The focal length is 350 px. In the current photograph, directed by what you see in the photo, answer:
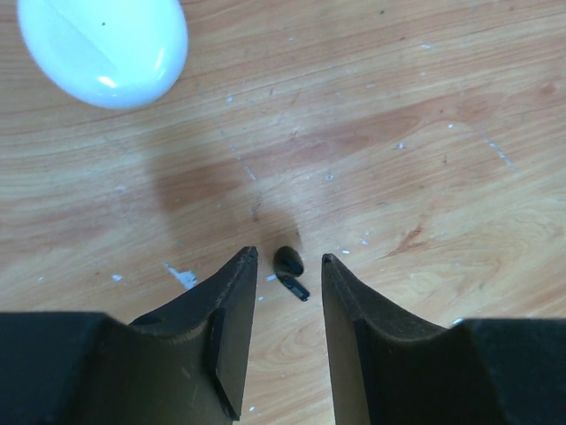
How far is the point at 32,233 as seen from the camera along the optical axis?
0.439ft

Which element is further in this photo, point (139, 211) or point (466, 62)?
point (466, 62)

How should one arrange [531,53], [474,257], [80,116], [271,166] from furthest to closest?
1. [474,257]
2. [531,53]
3. [271,166]
4. [80,116]

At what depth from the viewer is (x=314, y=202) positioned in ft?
0.54

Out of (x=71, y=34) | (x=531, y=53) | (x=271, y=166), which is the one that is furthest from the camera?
(x=531, y=53)

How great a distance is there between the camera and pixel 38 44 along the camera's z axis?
0.10 m

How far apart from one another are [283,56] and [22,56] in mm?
94

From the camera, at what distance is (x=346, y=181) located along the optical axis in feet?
0.54

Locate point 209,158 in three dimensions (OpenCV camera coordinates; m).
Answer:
(-0.033, -0.024, 0.145)

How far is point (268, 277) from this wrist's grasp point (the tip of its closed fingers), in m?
0.02

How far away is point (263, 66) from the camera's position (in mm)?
141

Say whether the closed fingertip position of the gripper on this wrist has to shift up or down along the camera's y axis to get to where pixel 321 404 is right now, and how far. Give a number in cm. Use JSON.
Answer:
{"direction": "down", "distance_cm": 9.1}

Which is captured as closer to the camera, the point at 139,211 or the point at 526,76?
the point at 139,211

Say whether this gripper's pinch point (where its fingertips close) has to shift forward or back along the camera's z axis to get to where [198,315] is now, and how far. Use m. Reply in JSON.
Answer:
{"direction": "back", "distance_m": 0.071}

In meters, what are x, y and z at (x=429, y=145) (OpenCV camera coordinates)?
(0.071, -0.035, 0.173)

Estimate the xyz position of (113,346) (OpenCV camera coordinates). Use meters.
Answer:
(-0.020, 0.015, 0.038)

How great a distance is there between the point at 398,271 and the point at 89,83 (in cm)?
16.4

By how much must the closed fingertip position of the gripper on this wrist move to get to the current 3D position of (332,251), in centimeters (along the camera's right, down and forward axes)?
(2.3, 0.0, 2.5)

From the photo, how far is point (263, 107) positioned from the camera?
146 millimetres

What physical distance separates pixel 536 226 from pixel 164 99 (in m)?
0.22

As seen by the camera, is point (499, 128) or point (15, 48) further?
point (499, 128)

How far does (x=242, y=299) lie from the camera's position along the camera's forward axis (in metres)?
0.11

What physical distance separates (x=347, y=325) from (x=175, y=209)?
97 millimetres

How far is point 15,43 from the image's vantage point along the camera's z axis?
0.12 m

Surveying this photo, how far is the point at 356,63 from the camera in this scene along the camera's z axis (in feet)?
0.50

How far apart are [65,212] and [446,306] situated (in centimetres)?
20.4

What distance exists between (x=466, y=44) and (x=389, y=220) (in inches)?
3.61
